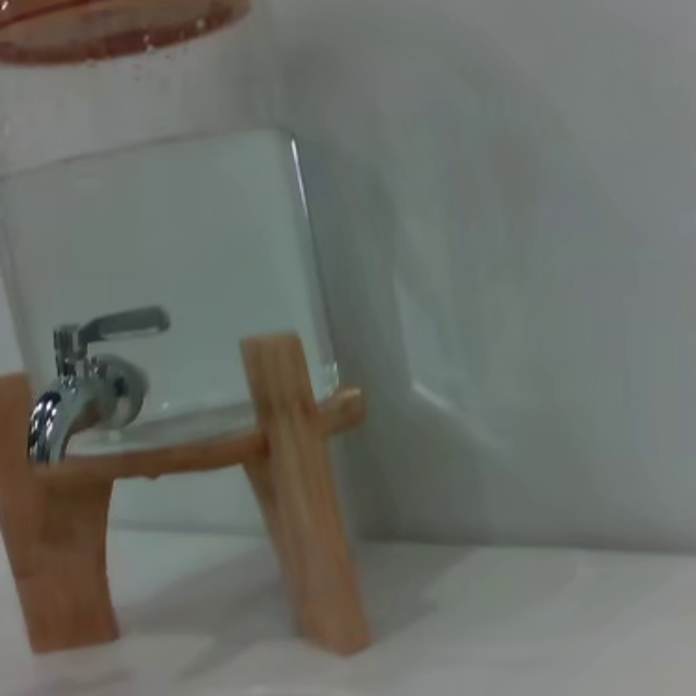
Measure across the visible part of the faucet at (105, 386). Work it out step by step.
Physical size: about 4.0 cm
Opposite edges: (59, 374), (143, 397)
Size in pixels = sqrt((143 - 59)^2 + (397 - 374)^2) = 87 px
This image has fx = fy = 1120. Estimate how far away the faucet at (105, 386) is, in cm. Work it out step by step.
Distance = focal length * physical size / size in pixels = 1120 * 4.0 / 87 = 51.5 cm
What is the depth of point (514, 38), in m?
0.530
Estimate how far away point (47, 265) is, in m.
0.498
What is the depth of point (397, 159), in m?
0.592
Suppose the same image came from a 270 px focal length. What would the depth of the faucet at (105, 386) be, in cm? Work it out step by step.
Distance = focal length * physical size / size in pixels = 270 * 4.0 / 87 = 12.4 cm
